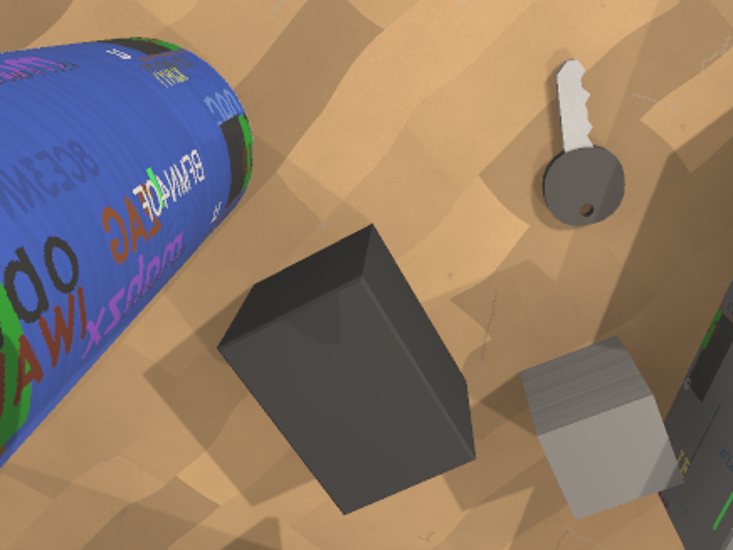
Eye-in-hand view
The key @ 580,160 appears at a camera distance of 16.9 cm.
Looking through the camera, the block @ 601,428 is about 16.8 cm away.
The box @ 353,372 is at a depth of 15.9 cm.
The nearer to the camera, of the point at 39,81 and the can @ 34,241, is the can @ 34,241.
The scene depth at the point at 389,318 is 15.3 cm.
The camera sees the point at 284,387 at a depth of 16.2 cm.
The 3D distance between the block @ 601,428 and the can @ 34,241 comes to 14.4 cm.
